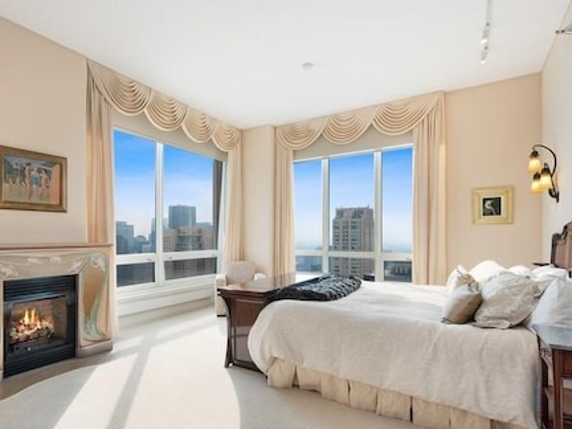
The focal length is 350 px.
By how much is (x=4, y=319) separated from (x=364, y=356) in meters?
2.95

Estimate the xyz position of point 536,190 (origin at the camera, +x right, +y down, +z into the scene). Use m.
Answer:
(2.41, -0.22, 3.83)

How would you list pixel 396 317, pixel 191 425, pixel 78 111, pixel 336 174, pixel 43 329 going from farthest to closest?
pixel 336 174
pixel 78 111
pixel 43 329
pixel 396 317
pixel 191 425

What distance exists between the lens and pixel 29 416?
2.01 meters

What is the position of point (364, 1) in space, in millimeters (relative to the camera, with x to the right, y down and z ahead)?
(604, -1718, 3085)

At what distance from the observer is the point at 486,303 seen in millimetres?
2358

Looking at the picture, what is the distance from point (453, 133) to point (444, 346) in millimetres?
3501

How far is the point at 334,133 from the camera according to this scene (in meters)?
5.58

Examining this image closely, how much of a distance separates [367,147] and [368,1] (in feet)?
8.56

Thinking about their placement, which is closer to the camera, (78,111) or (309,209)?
(78,111)

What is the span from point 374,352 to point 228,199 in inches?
160

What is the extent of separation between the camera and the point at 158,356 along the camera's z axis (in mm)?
3193

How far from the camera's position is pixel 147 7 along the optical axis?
2906 millimetres

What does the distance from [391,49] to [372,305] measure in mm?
2629

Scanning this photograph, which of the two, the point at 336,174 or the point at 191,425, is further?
the point at 336,174

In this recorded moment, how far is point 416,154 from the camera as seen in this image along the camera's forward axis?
5.05 meters

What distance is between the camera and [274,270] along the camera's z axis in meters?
5.91

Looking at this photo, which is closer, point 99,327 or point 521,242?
point 99,327

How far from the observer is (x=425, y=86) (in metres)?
4.82

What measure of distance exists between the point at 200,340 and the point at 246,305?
1.15 m

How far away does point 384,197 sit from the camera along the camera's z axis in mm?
5476

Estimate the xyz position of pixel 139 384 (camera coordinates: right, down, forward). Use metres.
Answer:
(-1.20, 1.39, 2.59)

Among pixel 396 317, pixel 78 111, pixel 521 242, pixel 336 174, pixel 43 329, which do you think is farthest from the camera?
pixel 336 174
